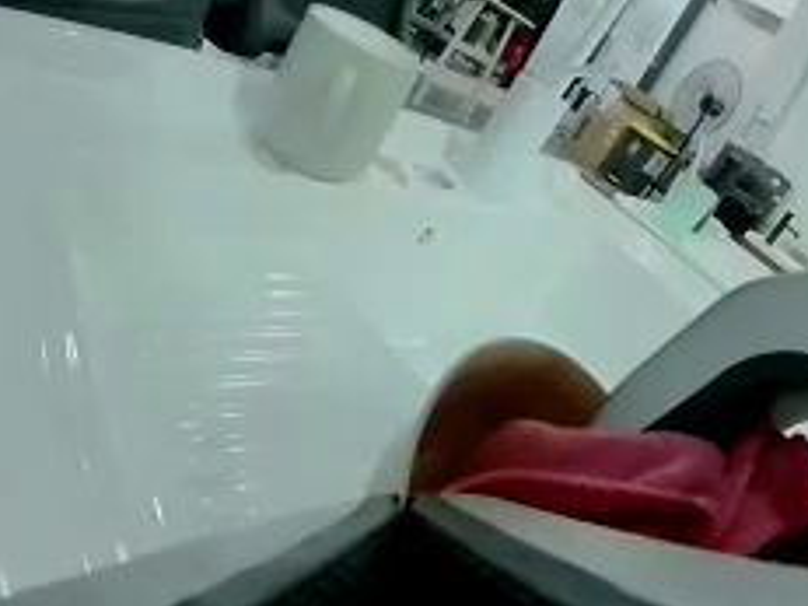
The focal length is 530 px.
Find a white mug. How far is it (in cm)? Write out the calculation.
Location: (341, 78)
Endpoints: (280, 71), (390, 126)
Apparent size = √((390 - 280)² + (126 - 71)²) = 123 px
Actual size ≈ 7.8 cm
Distance from the camera = focal length · actual size / apparent size = 530 · 7.8 / 123 = 33.6 cm
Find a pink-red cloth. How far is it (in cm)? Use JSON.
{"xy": [659, 485], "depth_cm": 11.4}
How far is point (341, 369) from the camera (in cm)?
22.4
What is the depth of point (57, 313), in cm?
15.4
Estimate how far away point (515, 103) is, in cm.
47.0
